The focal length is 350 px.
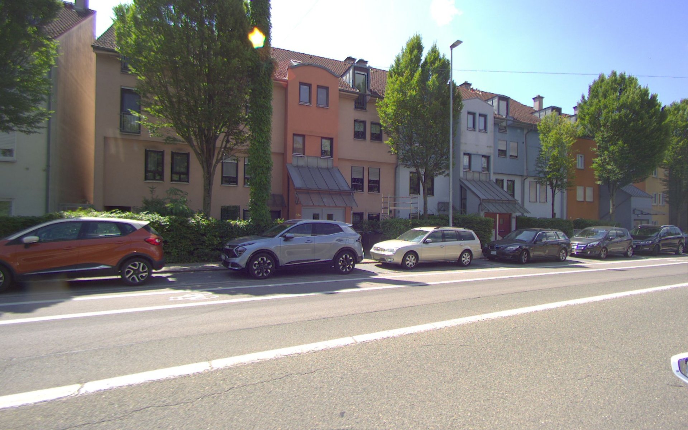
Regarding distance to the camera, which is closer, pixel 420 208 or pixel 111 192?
pixel 111 192

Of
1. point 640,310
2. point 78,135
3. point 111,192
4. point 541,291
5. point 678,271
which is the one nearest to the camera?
point 640,310

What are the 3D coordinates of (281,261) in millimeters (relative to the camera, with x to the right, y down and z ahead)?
(-1879, 1201, 10169)

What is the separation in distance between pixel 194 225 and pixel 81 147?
12103 mm

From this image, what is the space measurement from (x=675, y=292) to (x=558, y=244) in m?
10.1

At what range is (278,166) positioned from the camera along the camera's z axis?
19562mm

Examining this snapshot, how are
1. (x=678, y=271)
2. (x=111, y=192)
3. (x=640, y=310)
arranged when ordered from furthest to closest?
(x=111, y=192)
(x=678, y=271)
(x=640, y=310)

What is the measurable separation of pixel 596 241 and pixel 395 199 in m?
11.0

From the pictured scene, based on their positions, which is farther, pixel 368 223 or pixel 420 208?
pixel 420 208

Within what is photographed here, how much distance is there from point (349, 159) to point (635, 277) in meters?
14.8

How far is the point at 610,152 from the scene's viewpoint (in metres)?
25.7

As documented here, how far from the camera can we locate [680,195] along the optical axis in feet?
107

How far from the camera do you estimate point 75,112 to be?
1831cm

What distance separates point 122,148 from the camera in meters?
16.6

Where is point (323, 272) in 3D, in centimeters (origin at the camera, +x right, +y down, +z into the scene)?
(-72, 163, 1084)

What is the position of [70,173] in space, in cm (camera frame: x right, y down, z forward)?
(-1382, -213, 1763)

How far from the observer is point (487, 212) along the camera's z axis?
2213 cm

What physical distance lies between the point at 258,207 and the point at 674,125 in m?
36.9

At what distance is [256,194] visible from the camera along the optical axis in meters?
13.7

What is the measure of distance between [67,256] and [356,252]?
743 centimetres

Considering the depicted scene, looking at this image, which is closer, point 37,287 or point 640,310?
point 640,310

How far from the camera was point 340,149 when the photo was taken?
20.8m

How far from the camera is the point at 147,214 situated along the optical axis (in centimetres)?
1194
